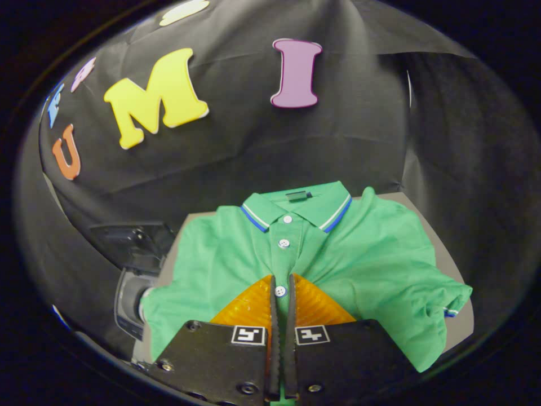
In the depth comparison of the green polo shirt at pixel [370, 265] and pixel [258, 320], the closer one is pixel [258, 320].
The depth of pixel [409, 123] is 399 mm.
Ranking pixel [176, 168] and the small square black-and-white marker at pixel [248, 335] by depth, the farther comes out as pixel [176, 168].
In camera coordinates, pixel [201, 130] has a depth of 494 mm.
